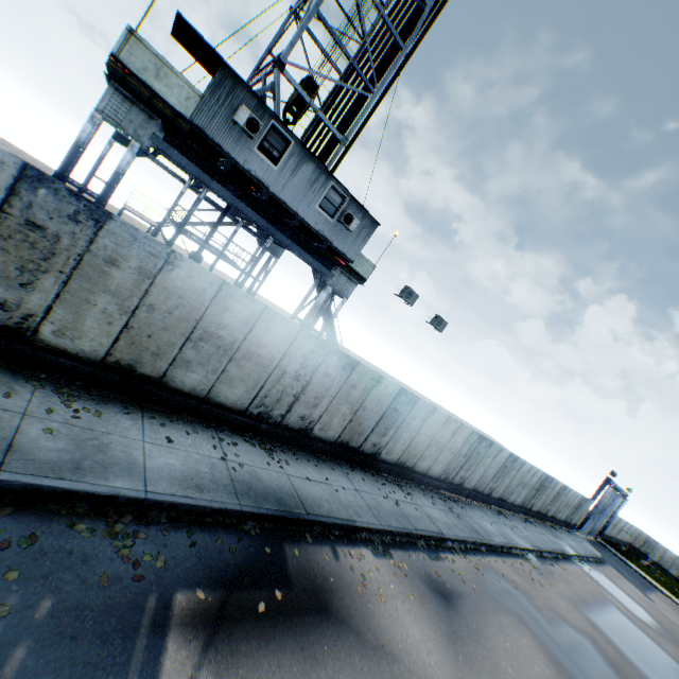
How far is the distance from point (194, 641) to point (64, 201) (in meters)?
7.15

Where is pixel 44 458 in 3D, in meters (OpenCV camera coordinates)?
(-4.44, 1.79, 5.10)

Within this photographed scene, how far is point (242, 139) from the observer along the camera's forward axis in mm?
9969

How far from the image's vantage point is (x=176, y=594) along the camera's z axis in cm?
473

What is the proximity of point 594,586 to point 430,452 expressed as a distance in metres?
14.9

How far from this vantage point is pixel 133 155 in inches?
395

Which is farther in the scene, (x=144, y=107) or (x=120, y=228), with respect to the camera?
(x=144, y=107)

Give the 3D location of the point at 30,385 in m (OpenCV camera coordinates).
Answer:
(-5.69, 0.85, 6.24)

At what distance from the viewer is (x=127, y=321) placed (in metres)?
7.18

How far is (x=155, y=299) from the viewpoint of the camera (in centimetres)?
727

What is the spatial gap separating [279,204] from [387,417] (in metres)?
8.47

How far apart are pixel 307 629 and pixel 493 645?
582 centimetres

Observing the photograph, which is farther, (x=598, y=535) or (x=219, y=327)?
(x=598, y=535)

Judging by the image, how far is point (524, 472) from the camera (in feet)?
69.5

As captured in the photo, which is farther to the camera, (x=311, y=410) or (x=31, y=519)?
(x=311, y=410)

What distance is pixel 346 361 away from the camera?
10.5 m

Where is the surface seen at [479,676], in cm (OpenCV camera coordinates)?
(288, 696, 701)

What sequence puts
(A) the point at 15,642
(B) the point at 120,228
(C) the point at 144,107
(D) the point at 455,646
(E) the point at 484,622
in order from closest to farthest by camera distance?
(A) the point at 15,642 < (B) the point at 120,228 < (D) the point at 455,646 < (E) the point at 484,622 < (C) the point at 144,107

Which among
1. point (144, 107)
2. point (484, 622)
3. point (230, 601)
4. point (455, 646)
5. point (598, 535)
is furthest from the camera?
point (598, 535)

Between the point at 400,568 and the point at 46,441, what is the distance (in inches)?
327

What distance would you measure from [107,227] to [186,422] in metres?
4.61

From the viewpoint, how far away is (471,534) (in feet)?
45.5

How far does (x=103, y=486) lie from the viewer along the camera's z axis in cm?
530
